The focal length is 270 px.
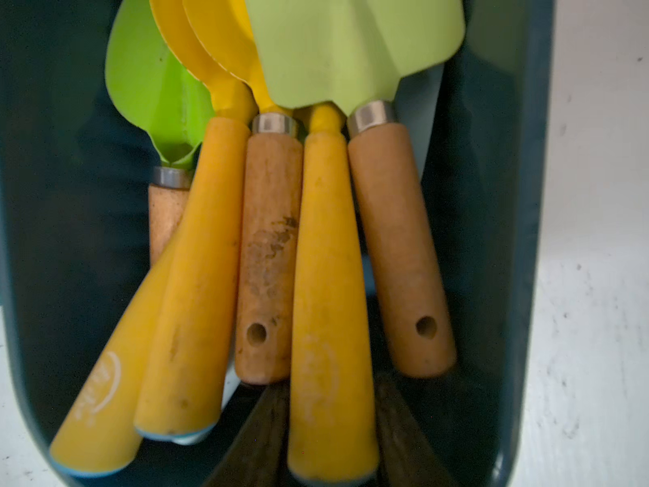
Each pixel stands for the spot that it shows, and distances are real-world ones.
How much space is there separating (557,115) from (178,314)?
0.169m

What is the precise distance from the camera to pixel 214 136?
0.098m

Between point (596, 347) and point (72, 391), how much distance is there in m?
0.224

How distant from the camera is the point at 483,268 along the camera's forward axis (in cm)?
7.9

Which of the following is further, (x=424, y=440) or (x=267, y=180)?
(x=267, y=180)

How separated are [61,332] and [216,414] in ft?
0.232

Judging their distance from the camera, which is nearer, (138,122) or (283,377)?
(283,377)

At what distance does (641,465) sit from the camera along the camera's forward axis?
0.424 ft

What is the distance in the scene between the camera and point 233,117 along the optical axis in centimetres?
10.1

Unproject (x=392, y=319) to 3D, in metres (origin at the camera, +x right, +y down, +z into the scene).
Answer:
(0.022, 0.022, 0.088)

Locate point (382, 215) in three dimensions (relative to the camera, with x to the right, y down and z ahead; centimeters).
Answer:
(1.9, -0.8, 8.8)

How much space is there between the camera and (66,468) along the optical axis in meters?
0.086

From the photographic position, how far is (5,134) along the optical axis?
91 millimetres

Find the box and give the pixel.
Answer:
[488, 211]

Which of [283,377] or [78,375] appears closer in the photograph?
[283,377]

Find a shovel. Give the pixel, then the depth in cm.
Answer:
(328, 261), 8.3 cm

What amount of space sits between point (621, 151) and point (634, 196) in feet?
0.062

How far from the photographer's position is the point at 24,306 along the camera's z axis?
96mm

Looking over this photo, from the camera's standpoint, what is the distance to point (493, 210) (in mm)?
75
